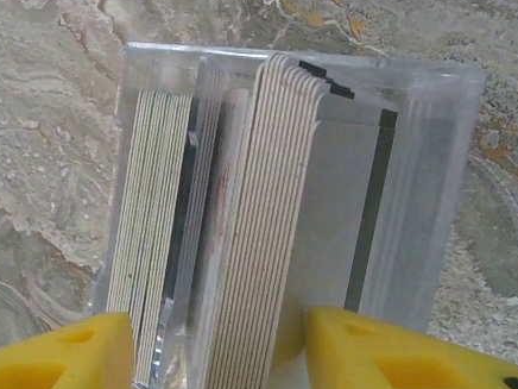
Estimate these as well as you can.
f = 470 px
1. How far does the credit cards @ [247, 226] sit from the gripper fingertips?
23 mm.
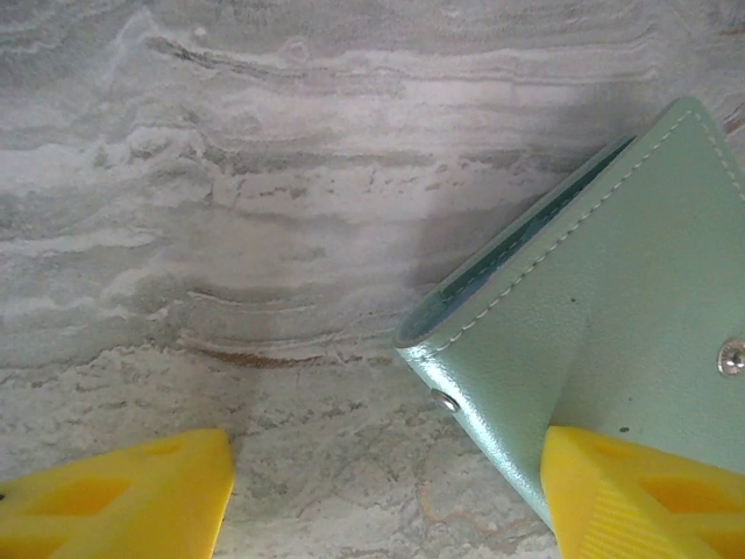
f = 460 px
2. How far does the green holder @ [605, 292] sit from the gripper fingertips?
54 mm.
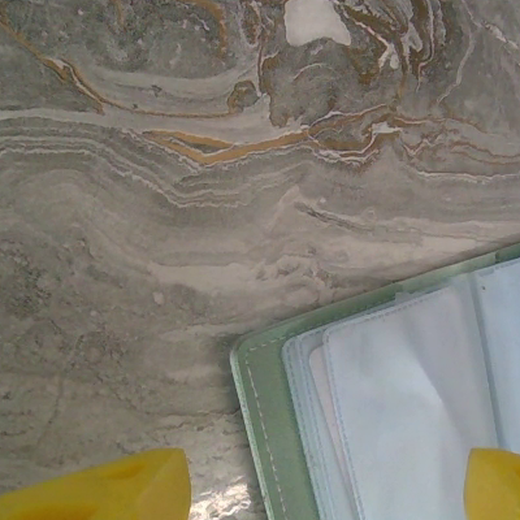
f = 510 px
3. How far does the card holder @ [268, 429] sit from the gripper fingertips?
46 mm.
